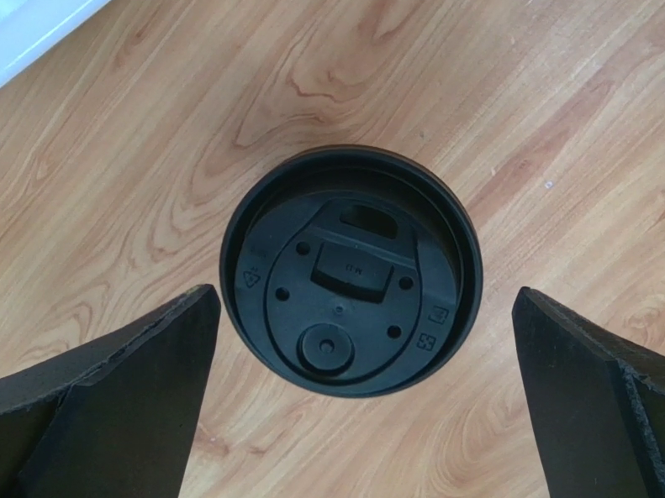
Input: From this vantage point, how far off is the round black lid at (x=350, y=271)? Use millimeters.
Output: ~172 millimetres
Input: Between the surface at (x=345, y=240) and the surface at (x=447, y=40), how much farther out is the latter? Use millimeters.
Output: ~73 millimetres
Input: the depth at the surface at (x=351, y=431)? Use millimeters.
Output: ~309 millimetres
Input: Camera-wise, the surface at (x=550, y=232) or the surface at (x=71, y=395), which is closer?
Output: the surface at (x=71, y=395)
